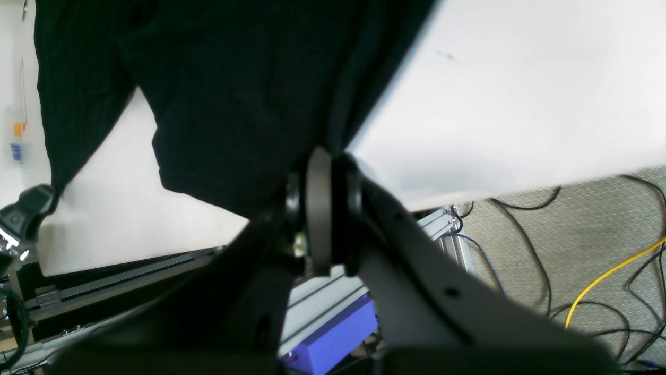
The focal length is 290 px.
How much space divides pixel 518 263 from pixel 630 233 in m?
0.22

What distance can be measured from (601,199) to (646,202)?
2.67 inches

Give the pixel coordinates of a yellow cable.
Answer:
(620, 266)

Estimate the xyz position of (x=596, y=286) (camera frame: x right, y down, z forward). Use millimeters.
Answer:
(575, 215, 627)

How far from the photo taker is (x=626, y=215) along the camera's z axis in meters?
0.58

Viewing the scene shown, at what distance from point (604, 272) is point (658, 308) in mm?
106

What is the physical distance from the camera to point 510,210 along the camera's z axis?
709 mm

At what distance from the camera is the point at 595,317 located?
0.63 metres

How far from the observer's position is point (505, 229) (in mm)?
722

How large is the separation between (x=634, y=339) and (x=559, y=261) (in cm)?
20.1

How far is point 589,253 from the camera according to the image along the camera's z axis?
24.73 inches

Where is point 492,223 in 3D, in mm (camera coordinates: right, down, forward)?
(405, 91, 739)

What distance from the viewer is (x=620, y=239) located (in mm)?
595

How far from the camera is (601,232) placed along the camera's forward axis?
2.009 ft

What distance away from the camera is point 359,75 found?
17.2 centimetres
